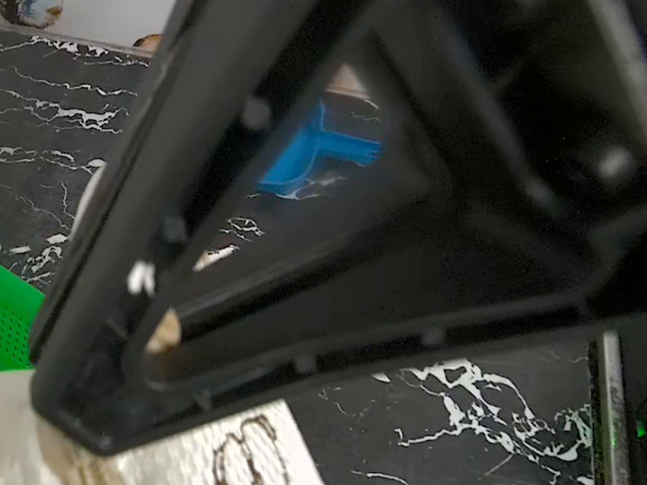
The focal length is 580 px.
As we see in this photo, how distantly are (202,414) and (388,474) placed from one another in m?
0.38

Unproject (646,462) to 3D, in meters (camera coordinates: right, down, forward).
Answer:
(0.197, 0.133, 0.468)

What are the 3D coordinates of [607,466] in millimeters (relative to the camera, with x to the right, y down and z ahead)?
(177, 139, 472)

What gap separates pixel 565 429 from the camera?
1.581 feet

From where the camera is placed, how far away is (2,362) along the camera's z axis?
41.7 cm

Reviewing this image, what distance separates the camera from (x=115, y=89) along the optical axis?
22.96 inches

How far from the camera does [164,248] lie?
0.241 feet

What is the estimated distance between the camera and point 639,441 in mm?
474

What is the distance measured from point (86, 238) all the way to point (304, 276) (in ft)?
0.11

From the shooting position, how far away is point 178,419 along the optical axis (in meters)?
0.08

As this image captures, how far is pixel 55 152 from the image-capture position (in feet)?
1.74

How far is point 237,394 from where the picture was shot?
0.09 meters

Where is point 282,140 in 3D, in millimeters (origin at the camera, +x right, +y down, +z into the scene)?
(-5, -11, 70)

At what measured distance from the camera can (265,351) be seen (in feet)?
0.28
